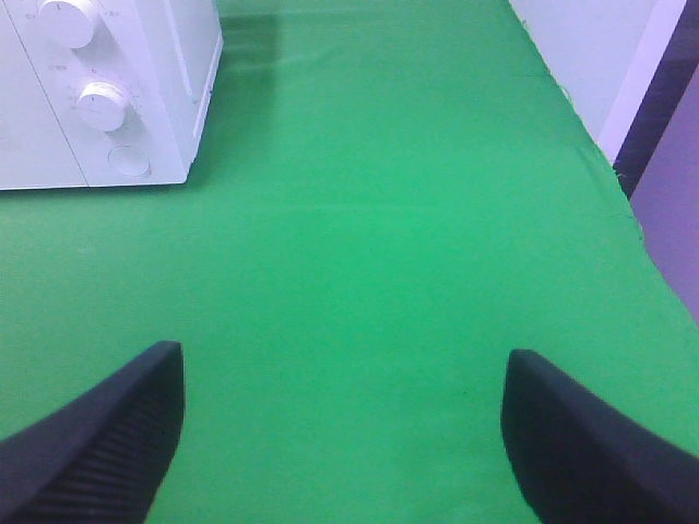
> What distance separates the round button near (69, 21) from the camera? (in centimeters)
39.2
> Should the hand be moved left or right to match up with the round button near (69, 21)?
left
> How far up or down in the gripper frame must the TCP shift to be aligned with the round button near (69, 21)? (in centimeters) Positive means up.
7.9
